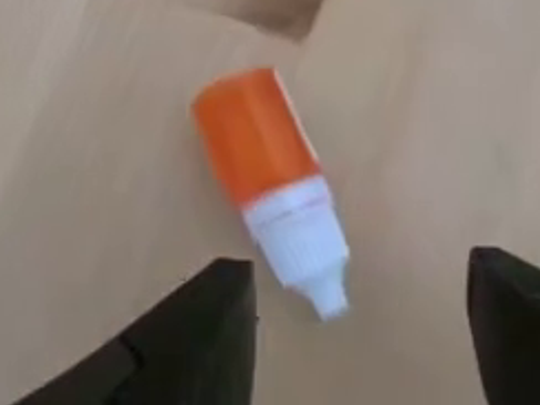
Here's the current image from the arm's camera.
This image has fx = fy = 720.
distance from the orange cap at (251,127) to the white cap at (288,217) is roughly 1.9 cm
